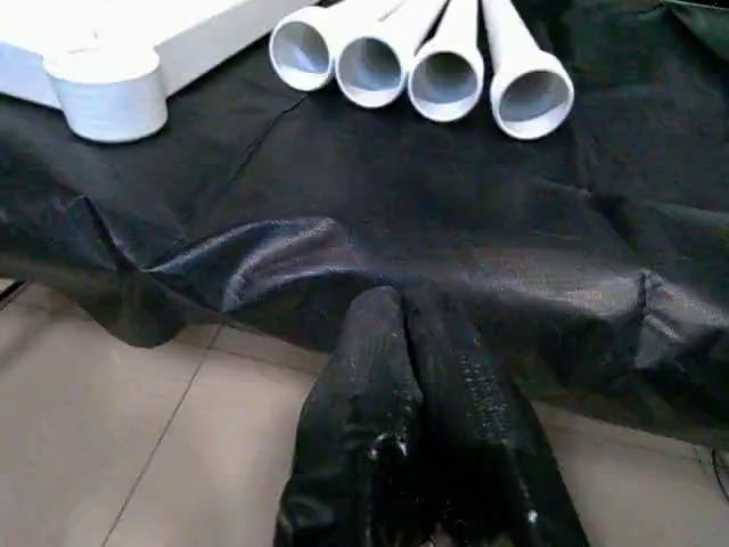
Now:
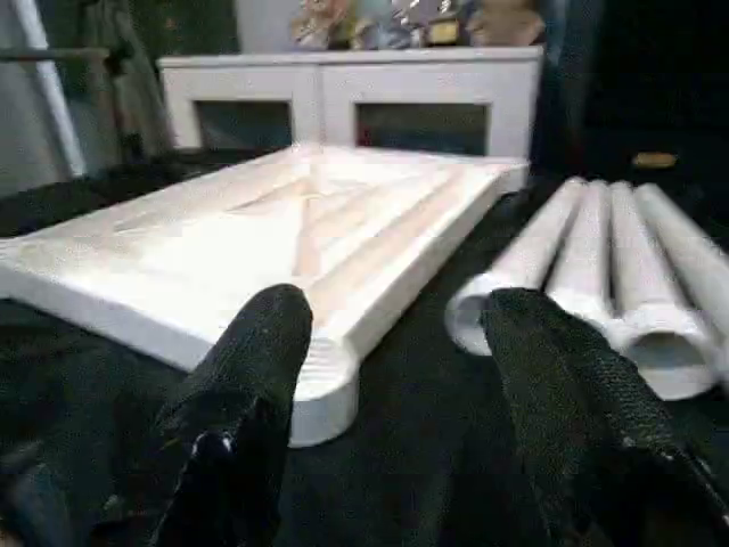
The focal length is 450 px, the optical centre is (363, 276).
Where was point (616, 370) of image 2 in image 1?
on the gripper
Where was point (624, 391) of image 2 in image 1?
on the gripper
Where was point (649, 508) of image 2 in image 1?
on the gripper
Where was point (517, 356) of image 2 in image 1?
on the gripper
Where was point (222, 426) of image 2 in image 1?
on the gripper
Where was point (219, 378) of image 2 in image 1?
on the gripper
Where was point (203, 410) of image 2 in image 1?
on the gripper
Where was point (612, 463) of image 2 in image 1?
on the gripper
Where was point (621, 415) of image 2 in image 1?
on the gripper
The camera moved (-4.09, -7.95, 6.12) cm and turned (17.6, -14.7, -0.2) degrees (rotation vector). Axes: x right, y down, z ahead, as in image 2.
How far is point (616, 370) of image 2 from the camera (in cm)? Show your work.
Same point in image 1: it moves with the camera, so can't triangulate
Depth ≈ 7.4 cm
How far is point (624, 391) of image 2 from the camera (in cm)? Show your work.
Same point in image 1: it moves with the camera, so can't triangulate
Depth ≈ 7.0 cm
